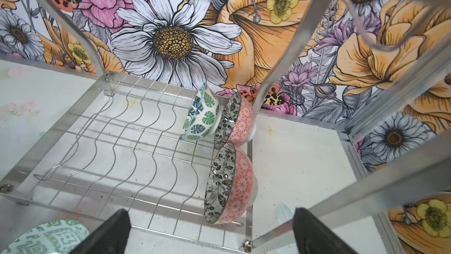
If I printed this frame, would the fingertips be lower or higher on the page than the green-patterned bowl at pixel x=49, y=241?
Higher.
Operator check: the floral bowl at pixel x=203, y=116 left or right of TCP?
Left.
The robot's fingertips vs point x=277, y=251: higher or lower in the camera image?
Higher.
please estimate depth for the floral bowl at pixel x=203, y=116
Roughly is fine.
About 12 inches.
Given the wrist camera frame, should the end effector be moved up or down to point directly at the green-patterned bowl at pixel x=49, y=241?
Down.
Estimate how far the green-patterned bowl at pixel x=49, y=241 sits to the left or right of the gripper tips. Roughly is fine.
9 inches left.
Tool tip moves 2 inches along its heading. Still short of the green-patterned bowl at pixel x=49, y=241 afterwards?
Yep.
